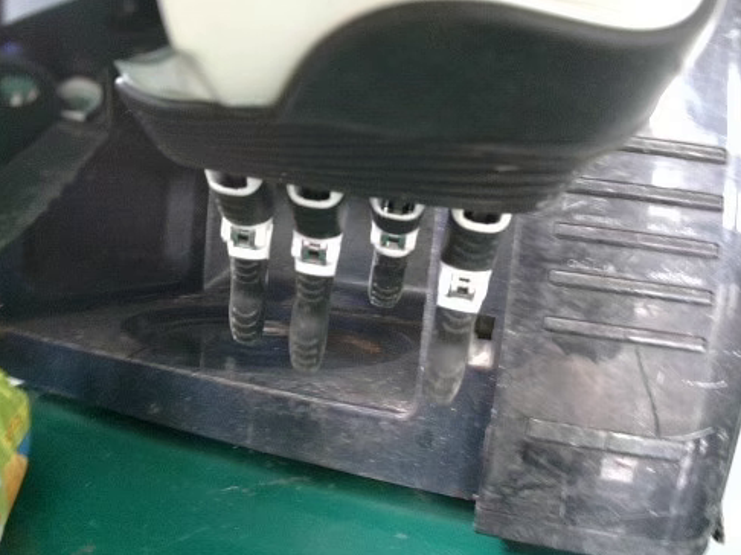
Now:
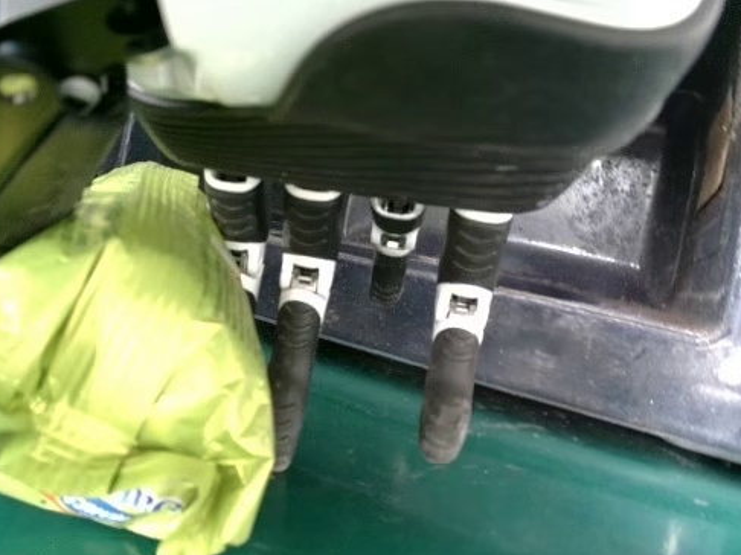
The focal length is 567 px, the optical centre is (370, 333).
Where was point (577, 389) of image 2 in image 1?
[320, 454]
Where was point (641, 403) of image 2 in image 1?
[364, 461]
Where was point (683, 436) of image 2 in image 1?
[399, 483]
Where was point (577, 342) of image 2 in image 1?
[314, 421]
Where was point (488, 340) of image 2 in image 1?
[257, 422]
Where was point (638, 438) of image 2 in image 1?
[376, 482]
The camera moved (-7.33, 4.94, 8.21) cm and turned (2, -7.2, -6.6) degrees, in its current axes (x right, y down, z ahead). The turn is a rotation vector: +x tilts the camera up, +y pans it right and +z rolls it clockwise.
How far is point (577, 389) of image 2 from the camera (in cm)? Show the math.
In image 1: (320, 454)
Lens distortion: small
Corrected for the turn = (320, 454) rotated by (-2, 7.2, 6.6) degrees = (376, 472)
Parallax in x = 376 - 577 = -201 px
Pixels from centre = 376 - 370 = 6 px
Depth = (focal length · move right - pixels from centre · move ahead) / parallax = (567 · (-7.33) - 6 · 8.21) / (-201) = (-4156.11 - 49.26) / (-201) = -4205.37 / (-201) = 20.9 cm
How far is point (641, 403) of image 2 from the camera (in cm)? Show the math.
In image 1: (364, 461)
Lens distortion: too large to triangulate
Depth ≈ 19.1 cm
